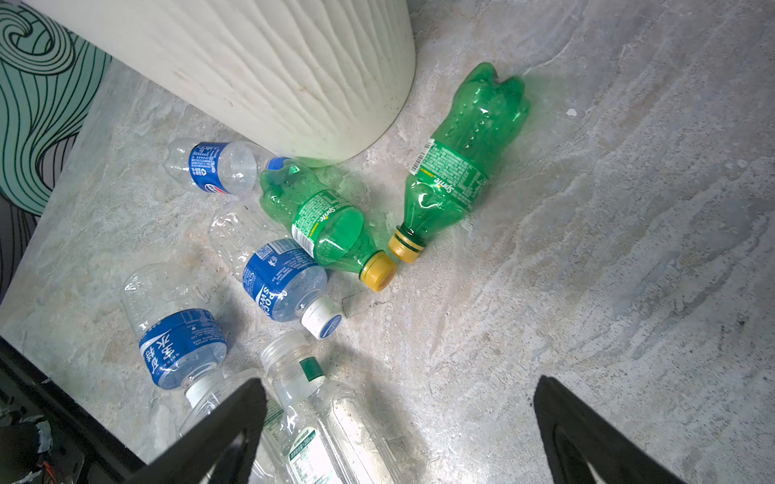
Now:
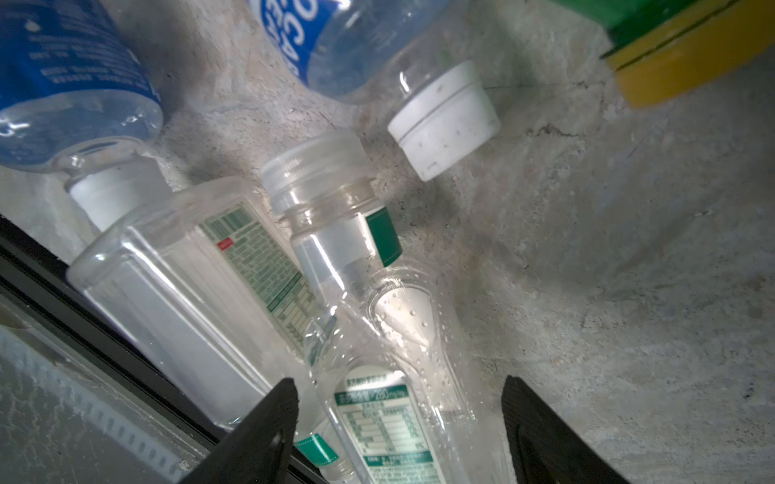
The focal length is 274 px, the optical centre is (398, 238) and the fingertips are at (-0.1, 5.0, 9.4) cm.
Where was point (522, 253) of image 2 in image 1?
[388, 361]
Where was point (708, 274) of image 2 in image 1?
[466, 340]
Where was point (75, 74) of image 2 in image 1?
[203, 340]
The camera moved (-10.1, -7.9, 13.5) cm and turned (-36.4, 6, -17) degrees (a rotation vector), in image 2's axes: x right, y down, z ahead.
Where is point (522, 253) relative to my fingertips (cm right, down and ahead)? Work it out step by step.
Match in image 1: (388, 361)
Lens distortion: small
Without the rotation = (388, 361) rotated by (36.4, -6, 17) degrees = (352, 169)
Disparity in x = 352 - 522 = -170 px
Pixels from centre = 352 - 398 = -46 px
Depth = (focal length · move right - pixels from centre · move ahead) / disparity = (274 · (-10.1) - (-46) · 13.5) / (-170) = (-2767.4 - (-621)) / (-170) = -2146.4 / (-170) = 12.6 cm
Right of the camera = (x - centre x) · depth / focal length = (522 - 398) · 12.6 / 274 = 5.7 cm
Down from the camera = (y - centre y) · depth / focal length = (253 - 238) · 12.6 / 274 = 0.7 cm
Offset = (right, down, depth) - fingertips = (5.7, 0.7, 12.6) - (-0.1, 5.0, 9.4) = (5.8, -4.3, 3.2) cm
Would closing now pinch that exact spot? no
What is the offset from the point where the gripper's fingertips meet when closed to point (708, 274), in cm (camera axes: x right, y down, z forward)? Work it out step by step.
Match in image 1: (466, 340)
Lens distortion: small
Without the rotation = (466, 340) rotated by (36.4, -6, 17) degrees = (428, 172)
Disparity in x = 428 - 708 = -280 px
Pixels from centre = 428 - 398 = 30 px
Depth = (focal length · move right - pixels from centre · move ahead) / disparity = (274 · (-10.1) - 30 · 13.5) / (-280) = (-2767.4 - 405) / (-280) = -3172.4 / (-280) = 11.3 cm
Right of the camera = (x - centre x) · depth / focal length = (708 - 398) · 11.3 / 274 = 12.8 cm
Down from the camera = (y - centre y) · depth / focal length = (274 - 238) · 11.3 / 274 = 1.5 cm
Offset = (right, down, depth) - fingertips = (12.8, 1.5, 11.3) - (-0.1, 5.0, 9.4) = (12.9, -3.5, 1.9) cm
Would closing now pinch that exact spot? no
